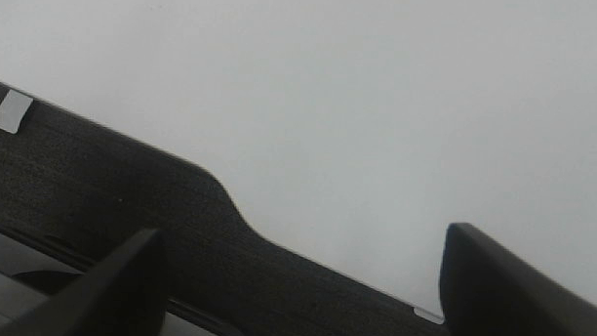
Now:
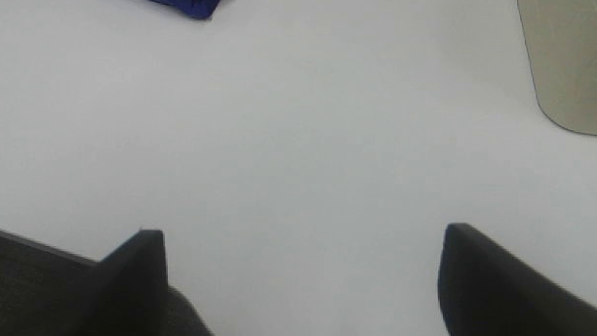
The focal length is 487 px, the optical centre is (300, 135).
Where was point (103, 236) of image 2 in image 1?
[127, 105]
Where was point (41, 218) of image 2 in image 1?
[60, 77]
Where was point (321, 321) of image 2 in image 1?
[356, 221]
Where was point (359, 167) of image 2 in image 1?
[423, 50]
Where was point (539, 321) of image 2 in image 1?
on the gripper
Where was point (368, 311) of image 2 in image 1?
[409, 216]
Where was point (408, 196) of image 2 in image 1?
[477, 91]
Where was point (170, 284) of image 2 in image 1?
[198, 164]
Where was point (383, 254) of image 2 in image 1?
[436, 156]
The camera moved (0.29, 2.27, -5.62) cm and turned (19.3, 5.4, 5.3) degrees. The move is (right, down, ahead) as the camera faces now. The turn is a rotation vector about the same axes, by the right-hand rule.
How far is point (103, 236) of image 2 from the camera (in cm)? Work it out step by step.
Match in image 1: (127, 105)
Lens distortion: small
Corrected for the turn = (127, 105) rotated by (-19.3, -5.4, -5.3) degrees = (70, 295)
Shift in y = 295 - 236 = 59 px
Pixels from centre = 295 - 135 = 160 px
Depth = (focal length · move down - pixels from centre · move ahead) / shift = (487 · 2.27 - 160 · (-5.62)) / 59 = (1105.49 - (-899.2)) / 59 = 2004.69 / 59 = 34.0 cm
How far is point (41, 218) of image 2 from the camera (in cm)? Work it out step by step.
Match in image 1: (60, 77)
Lens distortion: small
Corrected for the turn = (60, 77) rotated by (-19.3, -5.4, -5.3) degrees = (-4, 271)
Shift in y = 271 - 218 = 53 px
Pixels from centre = 271 - 135 = 136 px
Depth = (focal length · move down - pixels from centre · move ahead) / shift = (487 · 2.27 - 136 · (-5.62)) / 53 = (1105.49 - (-764.32)) / 53 = 1869.81 / 53 = 35.3 cm
